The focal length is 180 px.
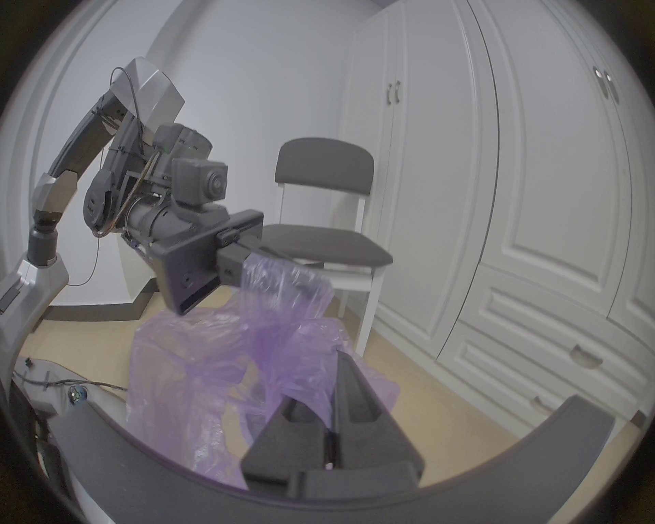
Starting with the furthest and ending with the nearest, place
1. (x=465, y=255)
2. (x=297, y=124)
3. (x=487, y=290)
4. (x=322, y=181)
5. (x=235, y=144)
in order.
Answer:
(x=297, y=124) > (x=235, y=144) > (x=322, y=181) > (x=465, y=255) > (x=487, y=290)

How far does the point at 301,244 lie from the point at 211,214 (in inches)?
10.42

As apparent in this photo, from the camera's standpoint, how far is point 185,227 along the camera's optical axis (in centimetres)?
10.5

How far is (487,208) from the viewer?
360 mm

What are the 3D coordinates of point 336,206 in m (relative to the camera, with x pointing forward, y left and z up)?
(0.949, -0.054, 0.307)

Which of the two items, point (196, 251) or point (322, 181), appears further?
point (322, 181)

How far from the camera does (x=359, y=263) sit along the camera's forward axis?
0.363 meters

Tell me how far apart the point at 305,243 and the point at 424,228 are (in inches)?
16.07

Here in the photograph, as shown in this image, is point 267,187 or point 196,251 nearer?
point 196,251

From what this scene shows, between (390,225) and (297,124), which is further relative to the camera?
(297,124)

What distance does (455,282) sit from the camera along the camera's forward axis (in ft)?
1.510

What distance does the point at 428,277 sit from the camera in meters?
0.538

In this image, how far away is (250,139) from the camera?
825mm

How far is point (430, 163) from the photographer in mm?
485

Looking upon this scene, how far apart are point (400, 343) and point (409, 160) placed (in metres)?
0.706

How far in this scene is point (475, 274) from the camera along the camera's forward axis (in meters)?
0.405

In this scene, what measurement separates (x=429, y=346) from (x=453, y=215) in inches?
17.63

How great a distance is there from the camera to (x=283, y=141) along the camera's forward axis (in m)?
0.915

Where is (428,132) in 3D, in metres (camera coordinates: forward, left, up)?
(0.459, -0.342, 0.437)

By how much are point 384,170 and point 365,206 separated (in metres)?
0.175

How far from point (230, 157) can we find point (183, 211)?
3.224 ft

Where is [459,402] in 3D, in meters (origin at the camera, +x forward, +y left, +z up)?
(0.406, -0.445, -0.466)

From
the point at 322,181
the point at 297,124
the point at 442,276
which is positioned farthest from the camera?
the point at 297,124
